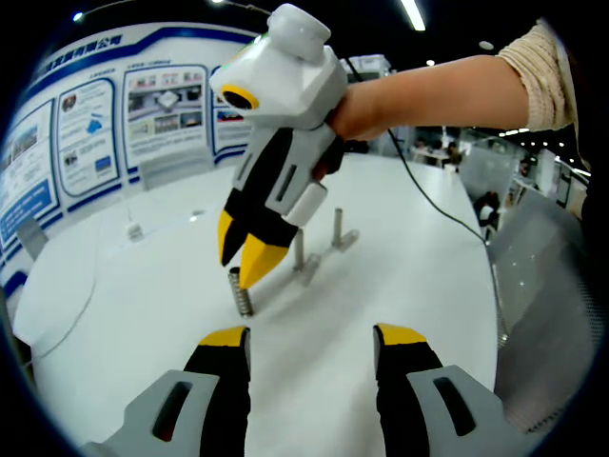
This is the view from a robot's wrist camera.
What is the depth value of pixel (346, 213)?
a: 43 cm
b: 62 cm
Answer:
a
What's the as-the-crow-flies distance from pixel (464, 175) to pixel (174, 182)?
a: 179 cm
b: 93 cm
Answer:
a
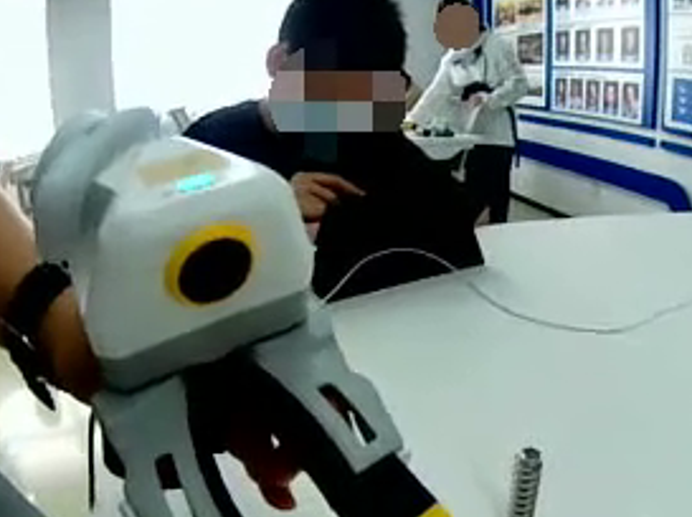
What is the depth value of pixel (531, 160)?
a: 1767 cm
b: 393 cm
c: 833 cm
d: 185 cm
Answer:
b
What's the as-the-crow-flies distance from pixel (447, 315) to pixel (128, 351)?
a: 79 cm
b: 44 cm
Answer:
b
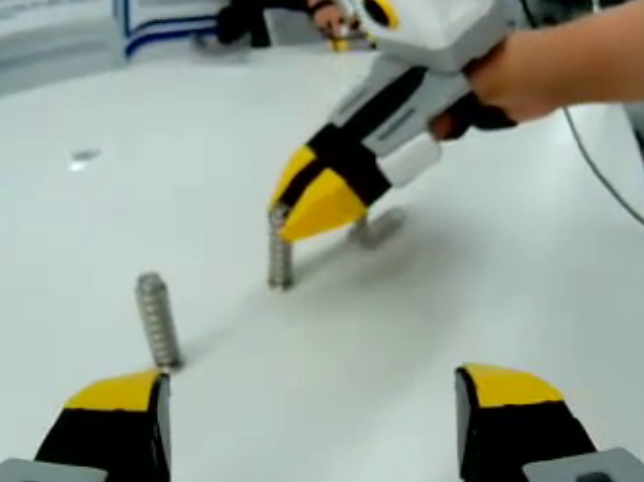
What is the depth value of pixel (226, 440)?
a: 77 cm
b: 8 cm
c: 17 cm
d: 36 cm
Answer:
c
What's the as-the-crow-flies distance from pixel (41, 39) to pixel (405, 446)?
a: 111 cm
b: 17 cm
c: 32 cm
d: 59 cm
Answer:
a
